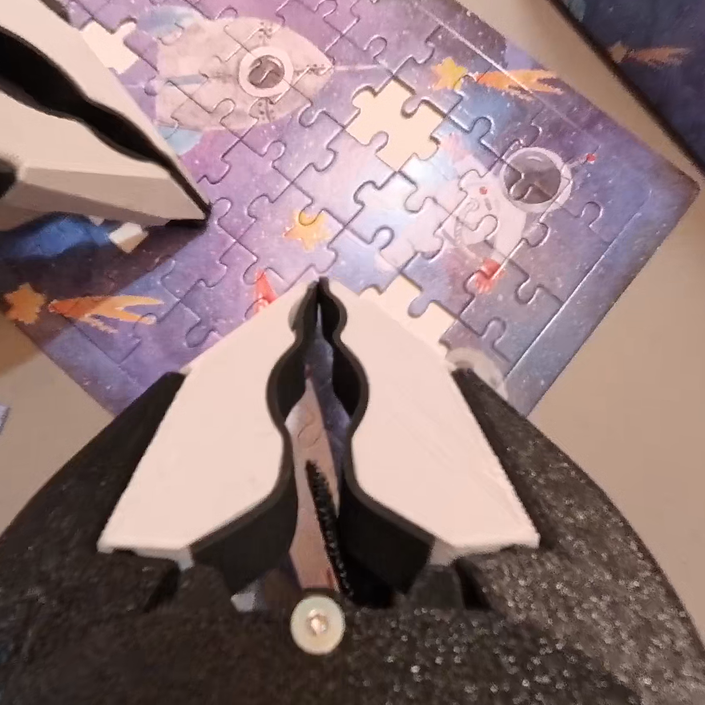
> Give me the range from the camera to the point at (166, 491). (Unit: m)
0.070 meters, roughly.
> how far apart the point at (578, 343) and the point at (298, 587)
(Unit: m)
I get 0.133 meters.
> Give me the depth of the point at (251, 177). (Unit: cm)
Around 17.3 centimeters.
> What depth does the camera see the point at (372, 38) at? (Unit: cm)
Close to 18.5 centimeters.
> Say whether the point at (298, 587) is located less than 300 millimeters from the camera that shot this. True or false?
true
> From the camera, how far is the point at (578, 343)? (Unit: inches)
It's 7.0 inches away.
